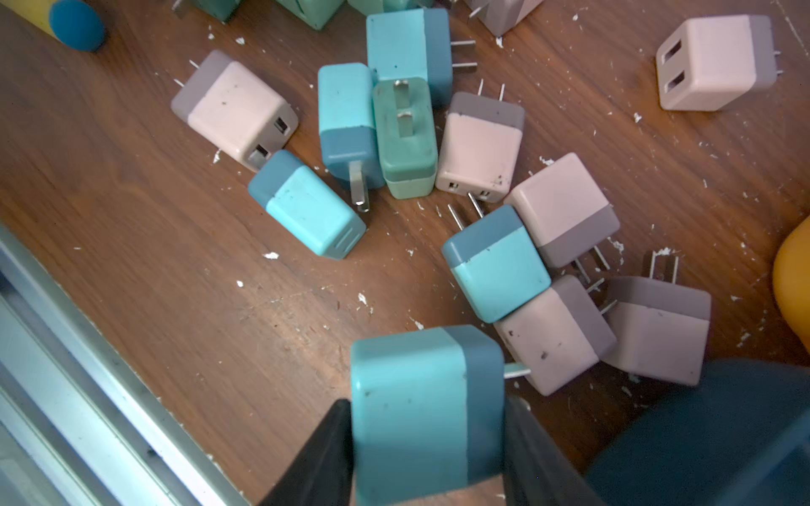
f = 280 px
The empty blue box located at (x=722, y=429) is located 13 cm from the end effector's fingertips.
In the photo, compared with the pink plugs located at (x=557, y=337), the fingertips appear lower.
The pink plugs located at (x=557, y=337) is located 9 cm from the end effector's fingertips.
